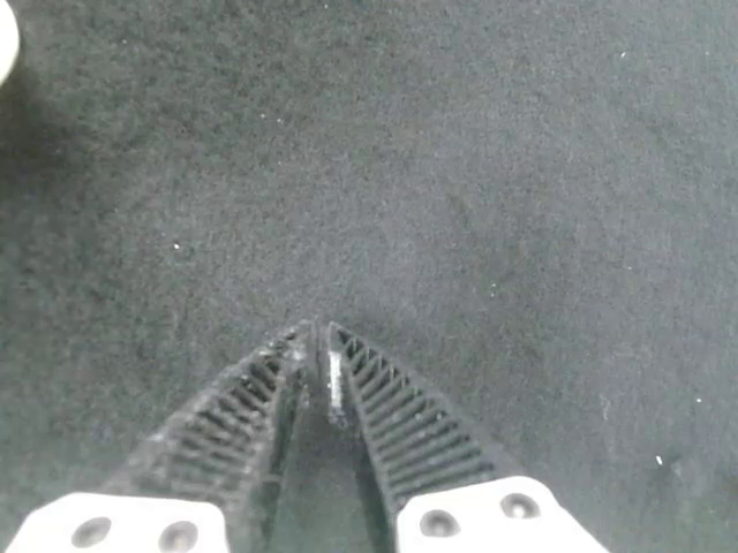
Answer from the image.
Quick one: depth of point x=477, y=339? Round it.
about 0.17 m

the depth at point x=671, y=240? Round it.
about 0.20 m

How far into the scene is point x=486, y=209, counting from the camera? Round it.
about 0.17 m

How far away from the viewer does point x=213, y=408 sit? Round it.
about 0.10 m

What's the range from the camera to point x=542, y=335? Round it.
about 0.17 m

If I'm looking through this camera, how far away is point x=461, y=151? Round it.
about 0.17 m

